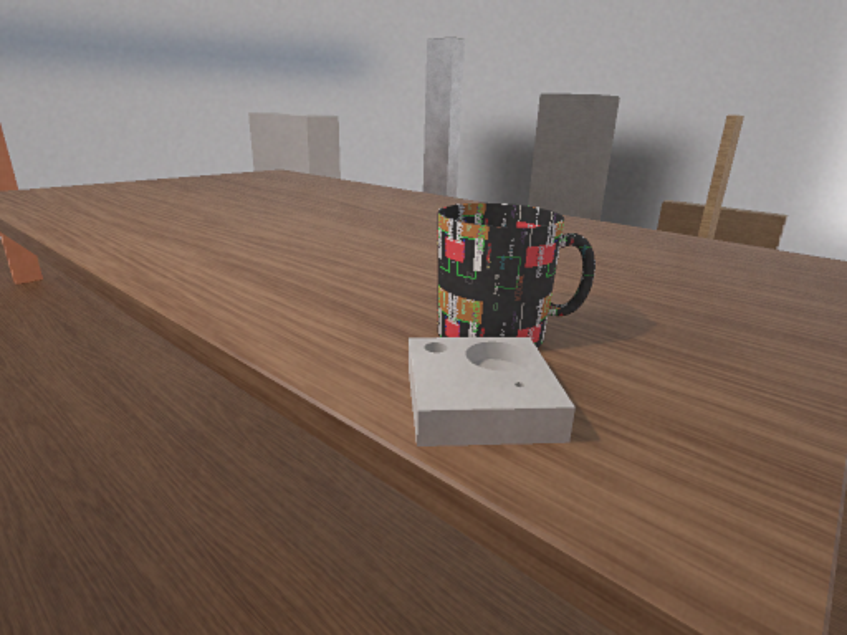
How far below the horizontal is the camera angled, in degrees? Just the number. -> 22
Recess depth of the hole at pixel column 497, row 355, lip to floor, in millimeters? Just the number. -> 14
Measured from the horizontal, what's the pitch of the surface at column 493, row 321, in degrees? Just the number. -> 88
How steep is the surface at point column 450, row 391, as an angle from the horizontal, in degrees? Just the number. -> 0
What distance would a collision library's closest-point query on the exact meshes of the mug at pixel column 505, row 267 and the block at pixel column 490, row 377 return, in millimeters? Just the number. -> 15
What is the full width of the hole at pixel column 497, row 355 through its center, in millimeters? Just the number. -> 43
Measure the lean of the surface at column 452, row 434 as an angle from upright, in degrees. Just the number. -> 0
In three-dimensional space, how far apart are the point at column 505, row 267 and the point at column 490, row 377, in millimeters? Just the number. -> 91
